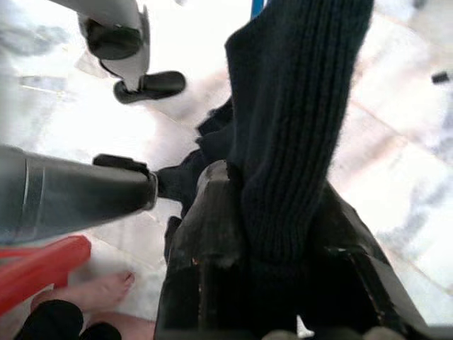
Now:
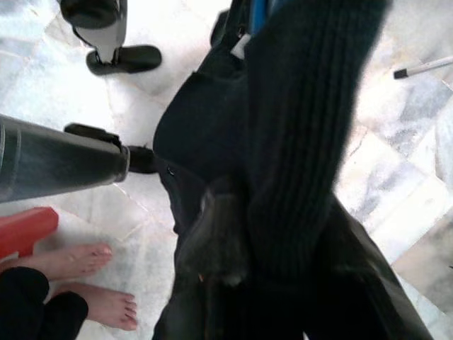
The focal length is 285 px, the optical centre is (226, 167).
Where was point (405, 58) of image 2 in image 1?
[444, 61]
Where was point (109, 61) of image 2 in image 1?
[135, 89]
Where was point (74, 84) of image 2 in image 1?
[103, 114]
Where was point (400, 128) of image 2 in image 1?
[444, 136]
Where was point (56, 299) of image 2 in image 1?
[90, 330]
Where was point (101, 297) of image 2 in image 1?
[134, 327]
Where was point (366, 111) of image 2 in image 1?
[403, 120]
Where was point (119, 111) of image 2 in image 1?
[147, 138]
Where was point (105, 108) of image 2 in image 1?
[132, 135]
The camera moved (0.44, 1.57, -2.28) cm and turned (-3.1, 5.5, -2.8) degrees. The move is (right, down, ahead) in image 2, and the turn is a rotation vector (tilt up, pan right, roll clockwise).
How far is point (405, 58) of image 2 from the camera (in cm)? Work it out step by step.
Match in image 1: (444, 61)
Lens distortion: small
Without the rotation = (444, 61) rotated by (3.1, -5.5, 2.8) degrees = (412, 61)
Disparity in x = 412 − 405 = 7 px, too small to triangulate
Depth ≈ 81.5 cm
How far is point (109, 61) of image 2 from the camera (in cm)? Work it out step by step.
Match in image 1: (135, 89)
Lens distortion: small
Without the rotation = (135, 89) rotated by (3.1, -5.5, 2.8) degrees = (106, 64)
Disparity in x = 106 − 109 = -3 px, too small to triangulate
Depth ≈ 65.7 cm
